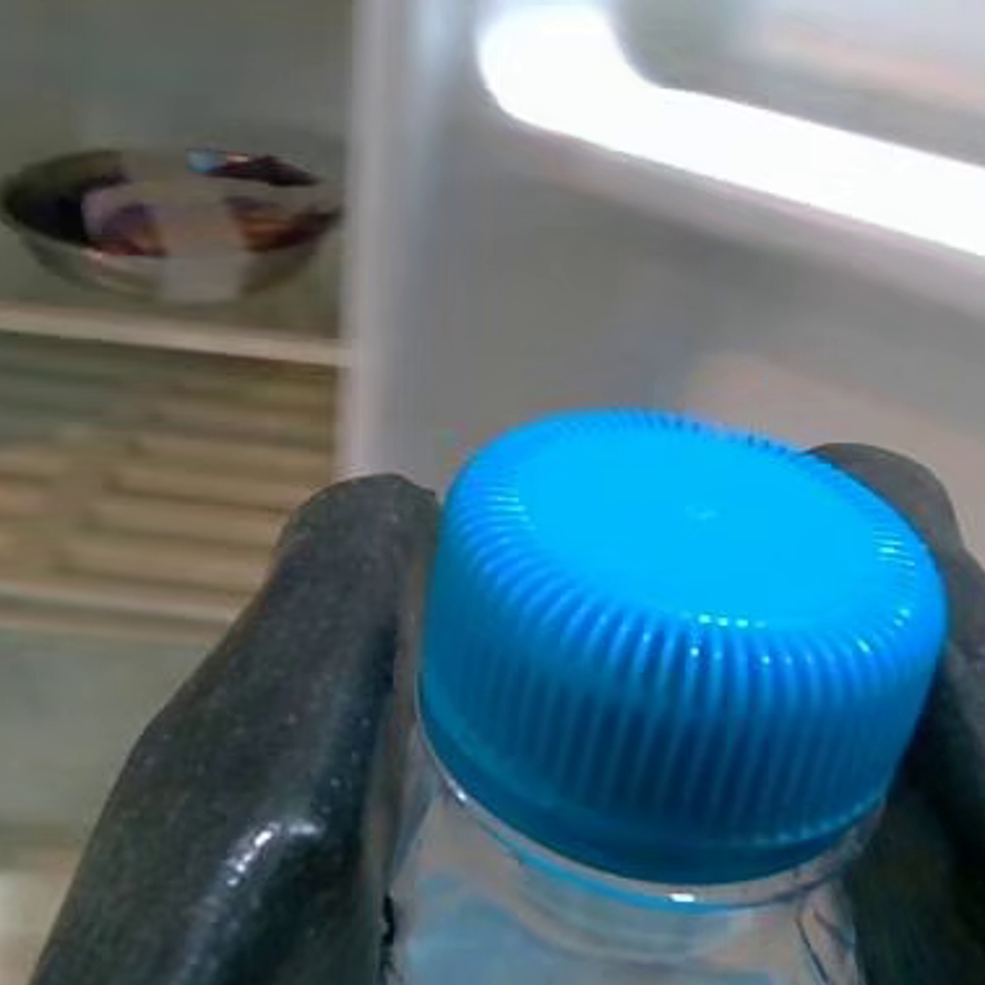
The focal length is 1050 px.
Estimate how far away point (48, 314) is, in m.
0.463
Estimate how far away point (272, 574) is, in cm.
7.5
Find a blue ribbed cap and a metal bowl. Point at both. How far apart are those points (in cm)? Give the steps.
Blue ribbed cap: pixel (678, 657), depth: about 5.8 cm
Metal bowl: pixel (35, 201), depth: about 50.9 cm
Gap across the image: about 27.2 cm
Depth gap = 50.9 - 5.8 = 45.1 cm
Total distance = sqrt(gap across the image^2 + depth gap^2) = sqrt(27.2^2 + 45.1^2) = 52.7 cm
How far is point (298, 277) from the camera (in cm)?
49.9
